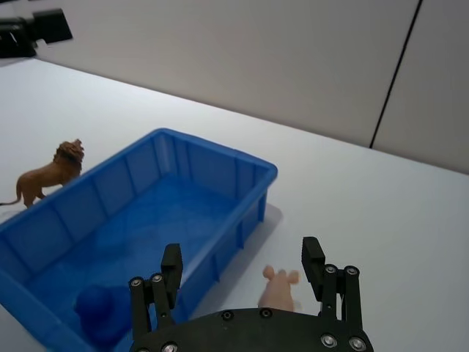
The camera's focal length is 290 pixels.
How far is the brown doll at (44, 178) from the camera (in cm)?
34.9
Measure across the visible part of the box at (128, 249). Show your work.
Real size: about 25.3 cm
Endpoints: (16, 318), (270, 163)
Apparent size = sqrt((270 - 16)^2 + (318 - 163)^2) = 298 px
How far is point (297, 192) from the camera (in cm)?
39.6
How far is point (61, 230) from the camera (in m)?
0.301
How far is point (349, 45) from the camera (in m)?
0.418
